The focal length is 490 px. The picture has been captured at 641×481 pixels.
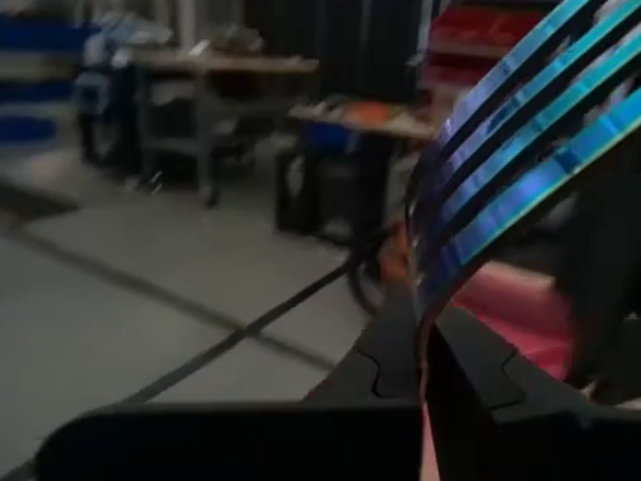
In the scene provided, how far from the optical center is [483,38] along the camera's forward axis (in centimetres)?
341.8

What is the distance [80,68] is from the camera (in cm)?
387.4

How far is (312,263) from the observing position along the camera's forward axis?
9.269 ft

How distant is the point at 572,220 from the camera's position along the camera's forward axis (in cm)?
16.5

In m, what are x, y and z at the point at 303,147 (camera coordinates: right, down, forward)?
(-0.101, -0.593, 3.160)

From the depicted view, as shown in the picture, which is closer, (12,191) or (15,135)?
(12,191)

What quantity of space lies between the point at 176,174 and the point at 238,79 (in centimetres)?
88.8

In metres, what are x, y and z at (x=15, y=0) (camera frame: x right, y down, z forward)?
(-2.490, -1.981, 4.335)

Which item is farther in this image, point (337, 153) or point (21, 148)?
point (21, 148)

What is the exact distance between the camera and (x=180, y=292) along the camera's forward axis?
2.484 m

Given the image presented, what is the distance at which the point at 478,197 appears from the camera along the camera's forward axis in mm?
78

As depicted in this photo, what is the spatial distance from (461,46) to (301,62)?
1.290 m

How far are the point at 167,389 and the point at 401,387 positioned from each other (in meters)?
1.918

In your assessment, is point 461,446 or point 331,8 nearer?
point 461,446

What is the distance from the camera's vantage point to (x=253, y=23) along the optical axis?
4580 mm

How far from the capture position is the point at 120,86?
3719 millimetres

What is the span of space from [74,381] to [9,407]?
193mm

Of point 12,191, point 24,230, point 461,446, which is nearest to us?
point 461,446

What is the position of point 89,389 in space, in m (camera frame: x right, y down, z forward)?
(-0.794, 0.520, 1.822)

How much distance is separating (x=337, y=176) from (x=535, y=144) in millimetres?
2863

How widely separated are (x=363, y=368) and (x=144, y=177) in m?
4.077

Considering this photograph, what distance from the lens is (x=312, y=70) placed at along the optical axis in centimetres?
407.1

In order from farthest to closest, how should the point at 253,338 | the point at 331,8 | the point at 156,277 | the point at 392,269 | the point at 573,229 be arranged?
the point at 331,8 > the point at 156,277 > the point at 392,269 > the point at 253,338 > the point at 573,229
